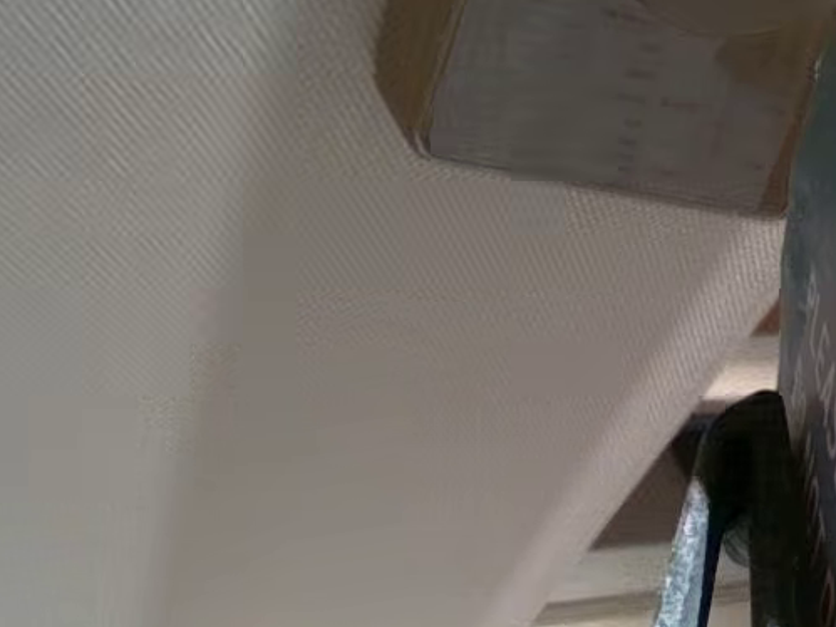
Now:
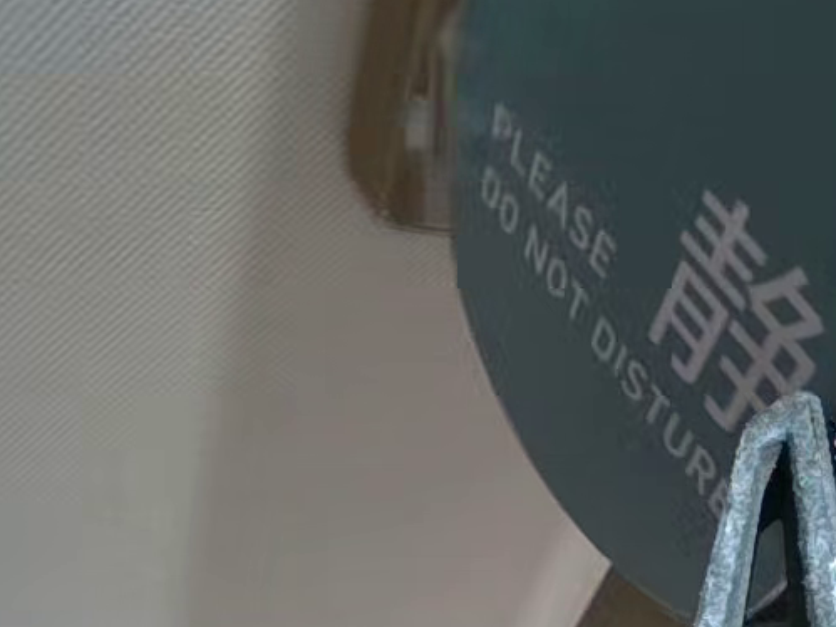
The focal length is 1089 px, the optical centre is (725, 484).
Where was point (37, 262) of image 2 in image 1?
[22, 156]
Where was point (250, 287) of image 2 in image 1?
[262, 196]
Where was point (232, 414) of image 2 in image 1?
[235, 331]
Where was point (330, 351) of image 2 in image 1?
[347, 269]
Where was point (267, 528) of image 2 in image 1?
[266, 449]
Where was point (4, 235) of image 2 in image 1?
out of view
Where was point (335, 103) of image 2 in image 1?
out of view
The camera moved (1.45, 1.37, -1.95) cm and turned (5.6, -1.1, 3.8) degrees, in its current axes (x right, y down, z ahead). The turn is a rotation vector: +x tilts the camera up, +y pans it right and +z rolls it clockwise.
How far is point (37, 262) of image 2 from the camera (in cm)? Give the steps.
Same point in image 1: (22, 156)
Lens distortion: too large to triangulate
Estimated depth ~ 20.9 cm
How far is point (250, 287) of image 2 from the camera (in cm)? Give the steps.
Same point in image 1: (262, 196)
Lens distortion: small
With the camera's turn undone = (262, 196) rotated by (-5.6, 1.1, -3.8) degrees = (281, 339)
Disparity in y = 339 - 287 = 52 px
Pixels from centre = 339 - 484 = -145 px
Depth = (focal length * move down - pixels from centre * move ahead) / disparity = (1089 * 1.37 - (-145) * (-1.95)) / 52 = (1491.93 - 282.75) / 52 = 1209.18 / 52 = 23.3 cm
